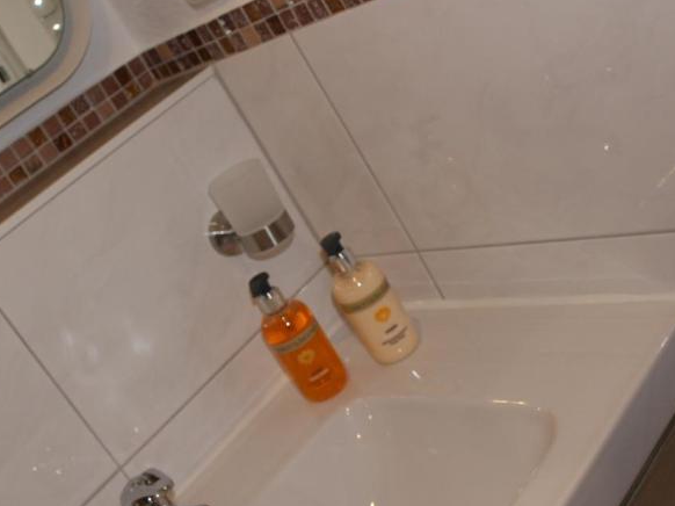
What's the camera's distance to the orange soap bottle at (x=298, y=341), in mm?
Around 1782 mm.
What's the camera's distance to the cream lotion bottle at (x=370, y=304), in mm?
Around 1767 mm.
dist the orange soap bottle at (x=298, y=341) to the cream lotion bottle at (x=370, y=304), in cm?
9.9 cm
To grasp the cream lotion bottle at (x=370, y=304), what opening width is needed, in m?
Approximately 0.066 m.
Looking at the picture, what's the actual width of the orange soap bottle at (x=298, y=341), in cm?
About 6.5 cm.
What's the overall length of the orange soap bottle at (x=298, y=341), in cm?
Somewhere around 17.7 cm.
